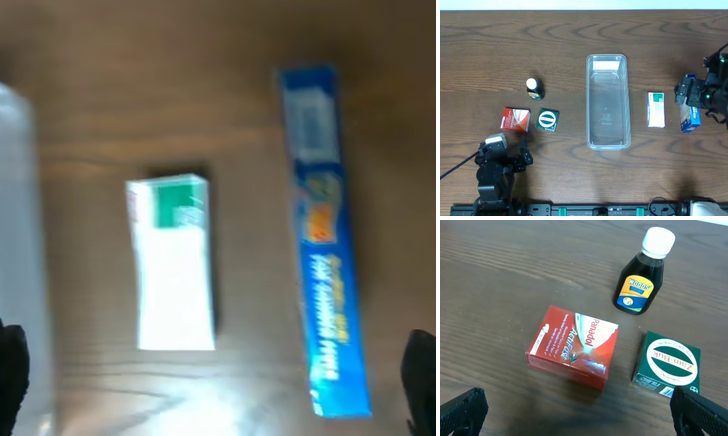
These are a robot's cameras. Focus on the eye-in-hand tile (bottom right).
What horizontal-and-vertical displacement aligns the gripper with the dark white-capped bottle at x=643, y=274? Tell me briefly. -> Just 8.3 centimeters to the right and 2.8 centimeters up.
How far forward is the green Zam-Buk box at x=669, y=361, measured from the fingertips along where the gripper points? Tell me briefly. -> 10.5 centimeters in the pointing direction.
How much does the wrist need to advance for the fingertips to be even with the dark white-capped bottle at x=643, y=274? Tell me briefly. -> Something like 16.4 centimeters.
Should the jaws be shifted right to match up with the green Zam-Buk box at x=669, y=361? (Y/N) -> Y
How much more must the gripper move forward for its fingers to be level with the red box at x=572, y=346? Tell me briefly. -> That'd be 10.7 centimeters.
